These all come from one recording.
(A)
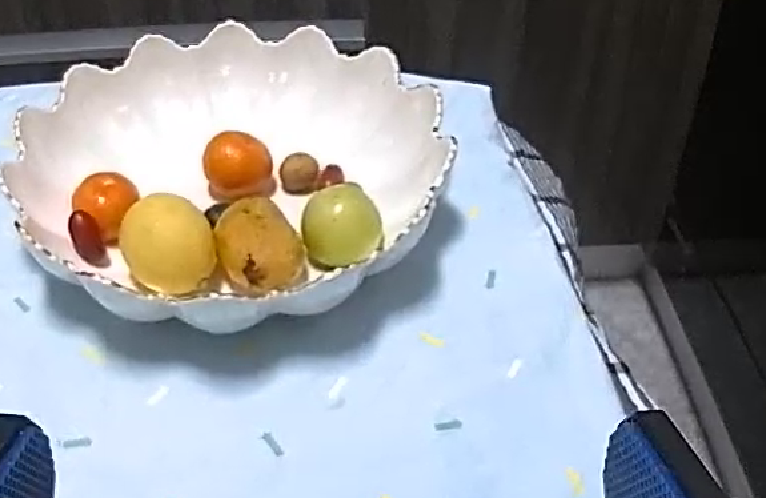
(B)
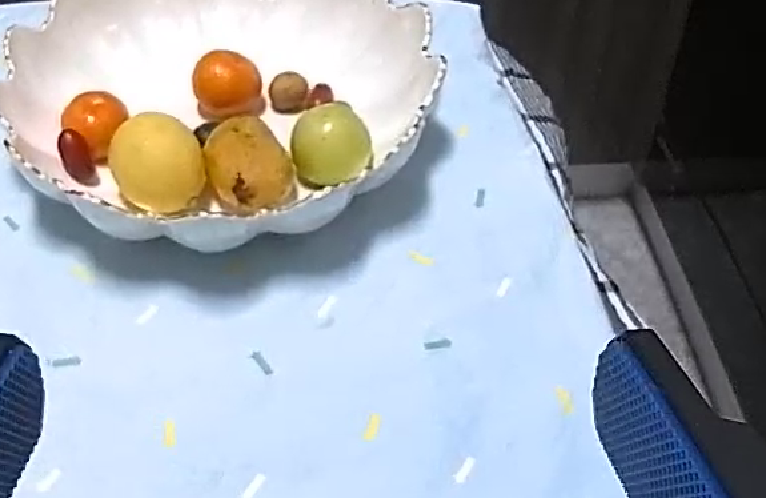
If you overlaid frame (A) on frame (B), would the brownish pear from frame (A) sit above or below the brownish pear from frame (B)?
below
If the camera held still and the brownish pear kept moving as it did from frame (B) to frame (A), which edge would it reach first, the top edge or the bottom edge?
the bottom edge
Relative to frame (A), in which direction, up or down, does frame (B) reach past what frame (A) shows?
down
